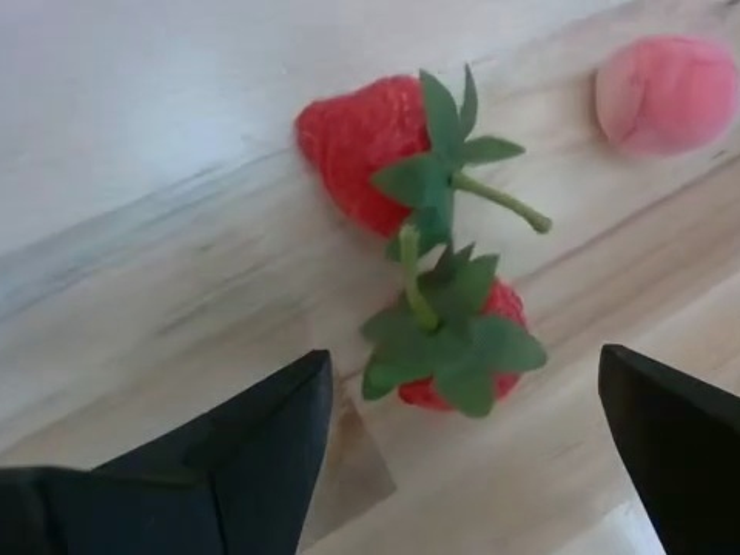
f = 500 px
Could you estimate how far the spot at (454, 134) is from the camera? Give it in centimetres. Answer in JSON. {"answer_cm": 9}
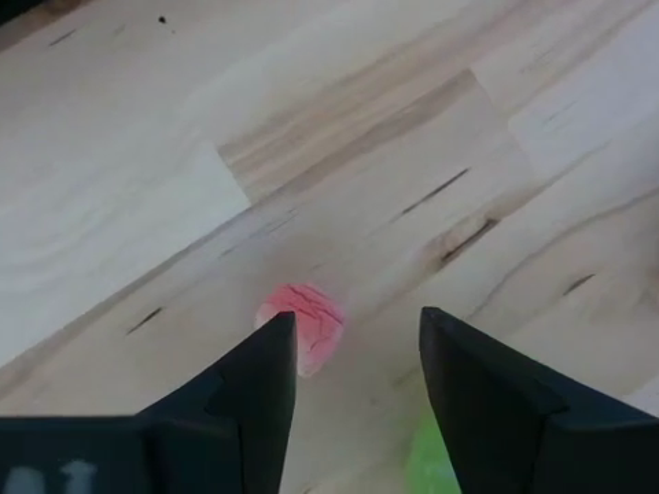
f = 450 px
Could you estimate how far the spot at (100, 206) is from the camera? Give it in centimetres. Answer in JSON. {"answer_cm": 14}
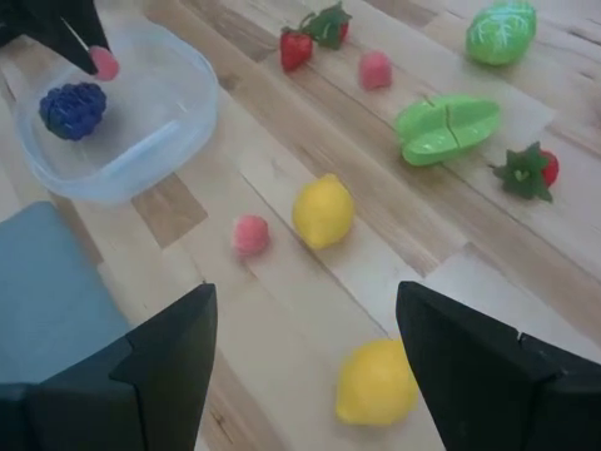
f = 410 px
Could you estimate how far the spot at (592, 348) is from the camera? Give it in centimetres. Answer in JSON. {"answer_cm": 25}
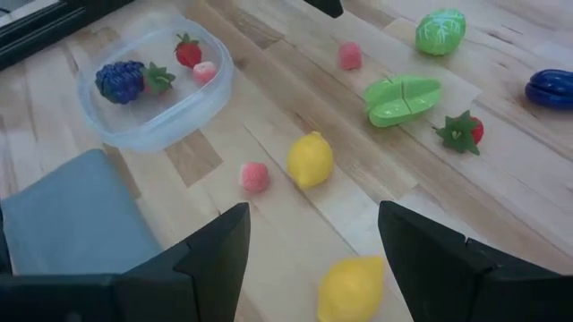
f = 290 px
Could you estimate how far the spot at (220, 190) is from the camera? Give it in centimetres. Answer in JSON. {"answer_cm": 30}
